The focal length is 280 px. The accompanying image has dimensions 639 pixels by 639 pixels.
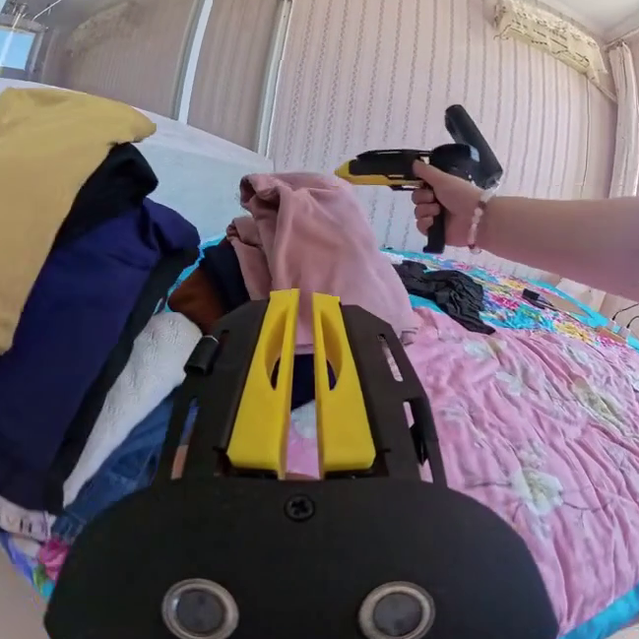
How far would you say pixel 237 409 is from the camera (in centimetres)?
7.4

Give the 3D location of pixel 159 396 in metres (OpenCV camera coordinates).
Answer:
(-0.140, 0.071, 0.218)

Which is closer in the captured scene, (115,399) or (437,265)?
(115,399)

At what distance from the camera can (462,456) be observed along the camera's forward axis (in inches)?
11.57

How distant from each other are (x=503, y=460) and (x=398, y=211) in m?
1.60

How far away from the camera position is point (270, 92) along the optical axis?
1355mm

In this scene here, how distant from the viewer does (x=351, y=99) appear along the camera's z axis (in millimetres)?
1366

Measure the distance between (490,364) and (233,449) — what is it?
60.5 centimetres

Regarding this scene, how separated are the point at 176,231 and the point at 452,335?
0.60m

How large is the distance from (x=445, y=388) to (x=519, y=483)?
0.641ft

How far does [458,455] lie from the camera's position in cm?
29.6

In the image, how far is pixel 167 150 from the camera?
25.81 inches

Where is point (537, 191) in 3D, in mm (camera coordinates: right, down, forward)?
(1471, -806, 1383)

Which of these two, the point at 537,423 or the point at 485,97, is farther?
the point at 485,97

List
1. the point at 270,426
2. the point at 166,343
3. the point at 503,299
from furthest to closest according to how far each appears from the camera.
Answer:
the point at 503,299, the point at 166,343, the point at 270,426

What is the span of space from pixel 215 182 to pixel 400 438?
3.746 ft

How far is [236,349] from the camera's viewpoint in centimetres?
8.9

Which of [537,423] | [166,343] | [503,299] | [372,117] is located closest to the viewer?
[166,343]

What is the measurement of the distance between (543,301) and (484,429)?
116.6 cm

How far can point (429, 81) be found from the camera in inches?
48.60

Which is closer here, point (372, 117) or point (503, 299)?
point (503, 299)

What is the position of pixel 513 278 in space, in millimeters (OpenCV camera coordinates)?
(1248, -235, 1514)

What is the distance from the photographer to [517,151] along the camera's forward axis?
4.276 feet
